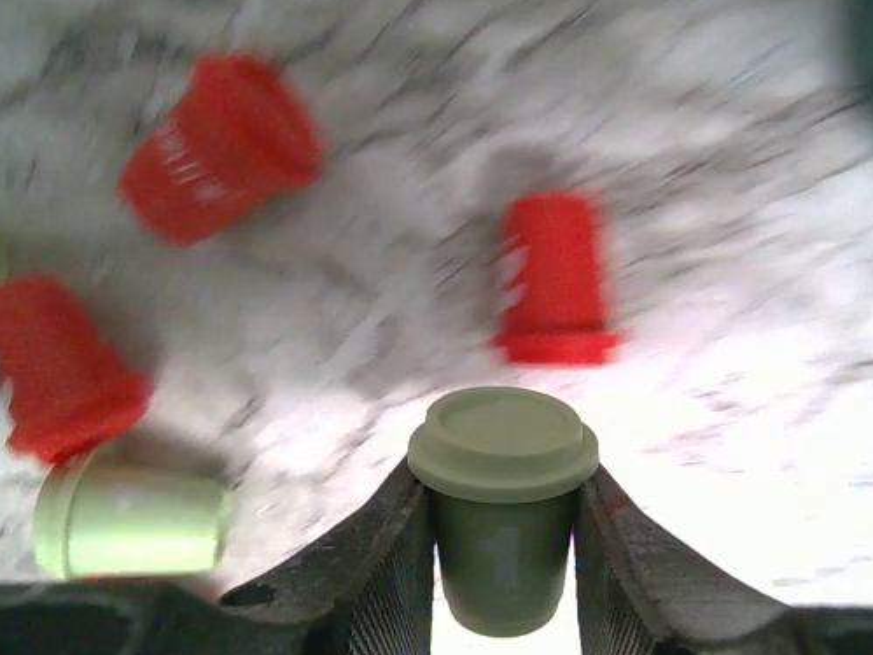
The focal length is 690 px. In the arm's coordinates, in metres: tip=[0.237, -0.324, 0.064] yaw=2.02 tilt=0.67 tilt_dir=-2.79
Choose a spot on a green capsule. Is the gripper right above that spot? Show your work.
Green capsule: pixel (502, 445)
Going straight down, the gripper lands at: (488, 468)
Gap right in the picture ≈ 0.003 m
Gap up in the picture ≈ 0.012 m
Picture right, in the arm's axes = (cos(yaw), sin(yaw)) = (cos(2.02), sin(2.02)) = (-0.434, 0.901)
Picture up, in the arm's axes = (-sin(yaw), cos(yaw)) = (-0.901, -0.434)
Move = gap right × picture right + gap up × picture up = 0.003 × (-0.434, 0.901) + 0.012 × (-0.901, -0.434) = (-0.012, -0.003) m
Target = tip + move = (0.237, -0.324) + (-0.012, -0.003) = (0.225, -0.327) m
Length of the move = √((-0.012)² + (-0.003)²) = 0.012 m
Lined up (within 0.02 m)? 0.012 < 0.02, so yes
